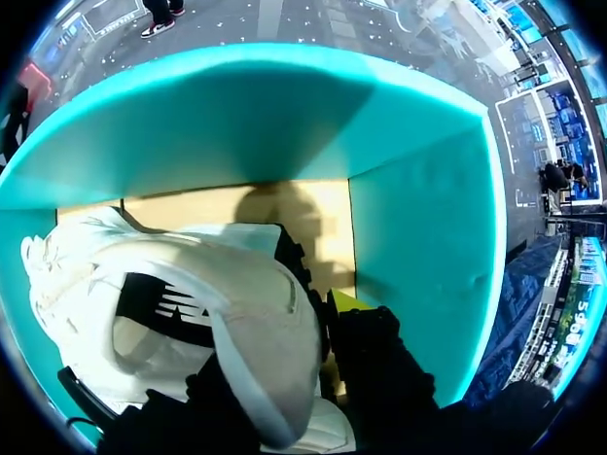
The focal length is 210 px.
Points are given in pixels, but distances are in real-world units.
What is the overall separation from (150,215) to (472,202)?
0.705 feet

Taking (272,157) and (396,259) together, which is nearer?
(272,157)

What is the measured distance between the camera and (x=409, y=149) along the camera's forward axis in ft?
0.297

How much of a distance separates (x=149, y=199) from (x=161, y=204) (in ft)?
0.048

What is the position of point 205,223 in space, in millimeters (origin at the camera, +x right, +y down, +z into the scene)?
(-79, -3, 154)

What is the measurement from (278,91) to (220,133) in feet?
0.098

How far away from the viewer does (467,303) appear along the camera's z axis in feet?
0.211

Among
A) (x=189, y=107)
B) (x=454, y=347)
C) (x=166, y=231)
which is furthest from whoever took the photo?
(x=166, y=231)

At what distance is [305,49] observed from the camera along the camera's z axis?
0.033m

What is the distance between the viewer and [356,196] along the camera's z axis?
0.167 metres

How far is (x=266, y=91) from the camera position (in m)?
0.042

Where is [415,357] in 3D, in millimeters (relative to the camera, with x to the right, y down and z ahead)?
(70, 84, 98)

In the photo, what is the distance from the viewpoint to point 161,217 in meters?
0.145

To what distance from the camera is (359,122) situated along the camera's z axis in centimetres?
6.3

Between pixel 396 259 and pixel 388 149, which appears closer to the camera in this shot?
pixel 388 149

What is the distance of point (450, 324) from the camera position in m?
0.073

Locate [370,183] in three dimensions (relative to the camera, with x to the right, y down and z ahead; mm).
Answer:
(49, -32, 144)

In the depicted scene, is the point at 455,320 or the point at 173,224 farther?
the point at 173,224

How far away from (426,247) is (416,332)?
0.180 ft

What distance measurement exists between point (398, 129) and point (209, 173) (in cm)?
10.2

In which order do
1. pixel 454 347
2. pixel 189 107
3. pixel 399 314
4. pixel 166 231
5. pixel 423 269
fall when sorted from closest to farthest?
pixel 189 107
pixel 454 347
pixel 423 269
pixel 399 314
pixel 166 231

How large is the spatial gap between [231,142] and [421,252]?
10.5 cm

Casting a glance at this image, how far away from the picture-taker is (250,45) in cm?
3.0
